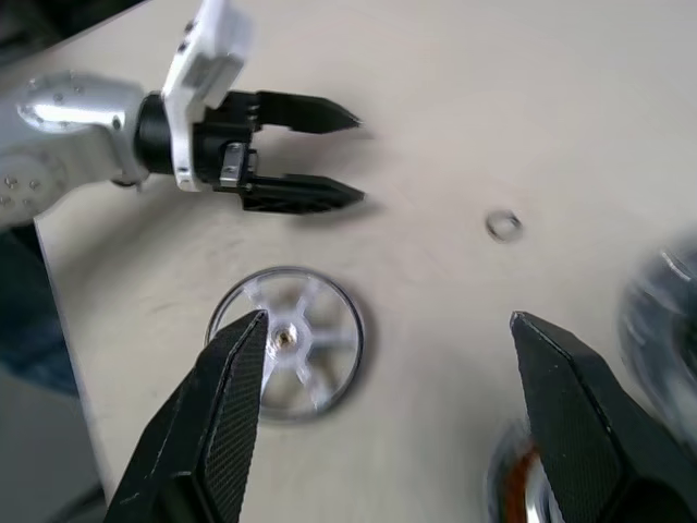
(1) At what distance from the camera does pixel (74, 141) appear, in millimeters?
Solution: 238 millimeters, roughly.
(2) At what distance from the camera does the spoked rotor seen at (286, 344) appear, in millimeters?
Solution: 225 millimeters, roughly.
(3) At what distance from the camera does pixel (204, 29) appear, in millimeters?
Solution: 202 millimeters, roughly.
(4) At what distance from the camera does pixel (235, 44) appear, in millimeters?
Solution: 211 millimeters, roughly.
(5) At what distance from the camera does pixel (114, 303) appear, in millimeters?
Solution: 283 millimeters, roughly.
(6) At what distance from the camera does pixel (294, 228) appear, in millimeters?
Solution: 280 millimeters, roughly.
